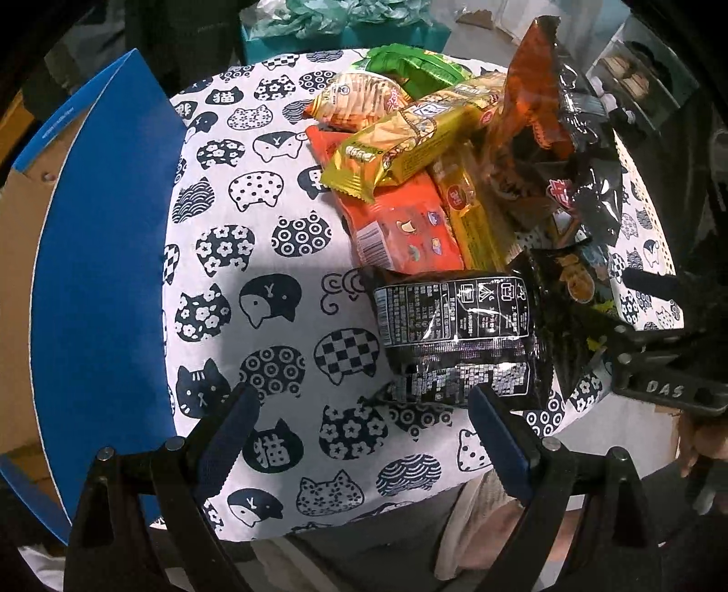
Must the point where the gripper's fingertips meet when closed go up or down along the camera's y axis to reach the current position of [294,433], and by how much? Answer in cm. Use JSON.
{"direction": "down", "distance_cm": 4.2}

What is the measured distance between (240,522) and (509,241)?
26.4 cm

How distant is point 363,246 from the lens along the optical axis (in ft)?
0.551

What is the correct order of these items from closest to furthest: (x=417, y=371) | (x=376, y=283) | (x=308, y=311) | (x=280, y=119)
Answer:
(x=417, y=371) → (x=376, y=283) → (x=308, y=311) → (x=280, y=119)

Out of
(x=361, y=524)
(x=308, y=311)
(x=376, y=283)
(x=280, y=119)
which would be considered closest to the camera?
(x=376, y=283)

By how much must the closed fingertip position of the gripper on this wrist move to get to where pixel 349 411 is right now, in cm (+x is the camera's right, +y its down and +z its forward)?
(-0.7, 2.9, 3.2)

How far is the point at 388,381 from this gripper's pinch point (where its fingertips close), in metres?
0.045

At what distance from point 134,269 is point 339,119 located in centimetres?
18.4

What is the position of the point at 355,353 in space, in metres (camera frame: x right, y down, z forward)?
(-0.004, 0.029, 0.174)

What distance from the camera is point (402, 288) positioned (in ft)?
0.455

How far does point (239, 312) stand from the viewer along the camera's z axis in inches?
6.52

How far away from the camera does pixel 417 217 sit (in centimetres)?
17.1

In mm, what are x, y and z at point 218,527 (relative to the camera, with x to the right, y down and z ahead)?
(-102, 155, 130)

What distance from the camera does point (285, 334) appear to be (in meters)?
0.171

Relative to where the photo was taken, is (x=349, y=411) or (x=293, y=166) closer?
(x=349, y=411)

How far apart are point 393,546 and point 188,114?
0.507 metres

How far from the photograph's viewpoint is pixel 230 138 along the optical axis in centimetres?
18.8

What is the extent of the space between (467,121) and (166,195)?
230 mm

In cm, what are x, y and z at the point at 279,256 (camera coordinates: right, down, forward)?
(-5.6, -3.4, 18.0)

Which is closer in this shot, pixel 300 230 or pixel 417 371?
pixel 417 371

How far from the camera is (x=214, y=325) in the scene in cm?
15.9

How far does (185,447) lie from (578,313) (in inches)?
8.58

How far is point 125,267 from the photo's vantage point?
122 mm

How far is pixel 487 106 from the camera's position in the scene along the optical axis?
0.488ft

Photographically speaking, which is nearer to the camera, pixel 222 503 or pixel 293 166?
pixel 222 503

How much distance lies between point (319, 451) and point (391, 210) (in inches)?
6.10

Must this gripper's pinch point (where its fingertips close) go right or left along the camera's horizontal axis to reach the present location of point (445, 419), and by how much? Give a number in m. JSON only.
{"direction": "right", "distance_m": 0.053}
